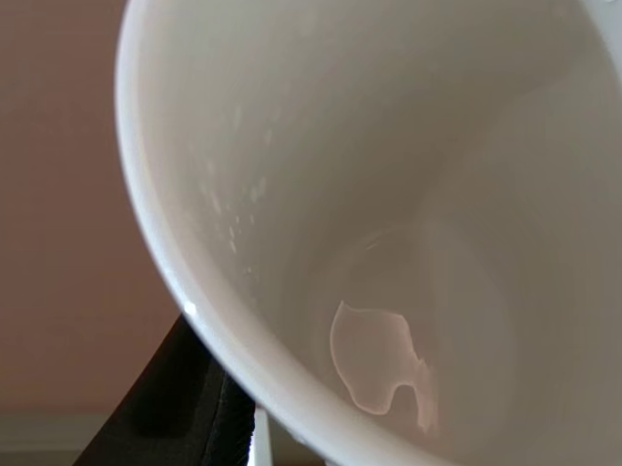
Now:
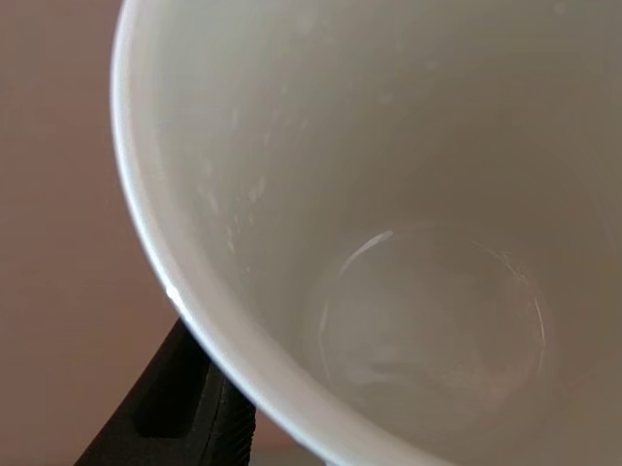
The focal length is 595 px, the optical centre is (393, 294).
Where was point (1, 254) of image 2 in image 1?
out of view
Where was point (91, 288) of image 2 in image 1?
out of view
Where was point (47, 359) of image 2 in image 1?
out of view
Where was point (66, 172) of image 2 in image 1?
out of view
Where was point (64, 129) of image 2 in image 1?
out of view
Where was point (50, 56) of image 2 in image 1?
out of view
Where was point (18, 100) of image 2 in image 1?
out of view
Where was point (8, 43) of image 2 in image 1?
out of view
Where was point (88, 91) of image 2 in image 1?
out of view
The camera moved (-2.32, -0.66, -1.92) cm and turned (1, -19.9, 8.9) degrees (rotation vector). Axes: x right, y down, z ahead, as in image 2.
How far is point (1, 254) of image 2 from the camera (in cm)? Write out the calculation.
Same point in image 1: out of view, so can't triangulate
Depth by eye ≈ 35.7 cm
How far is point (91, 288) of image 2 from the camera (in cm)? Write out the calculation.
Same point in image 1: out of view, so can't triangulate
Depth by eye ≈ 37.8 cm
